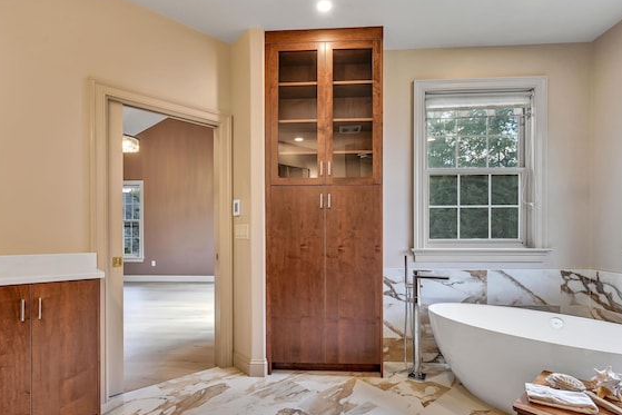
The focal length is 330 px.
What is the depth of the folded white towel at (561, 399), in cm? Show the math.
Endpoints: (524, 391), (597, 406)
Physical size ≈ 30.3 cm
Size in the image = √((597 − 524)² + (406 − 391)²) = 75 px
Distance from the camera = focal length × physical size ÷ size in the image = 330 × 30.3 ÷ 75 = 133.3 cm
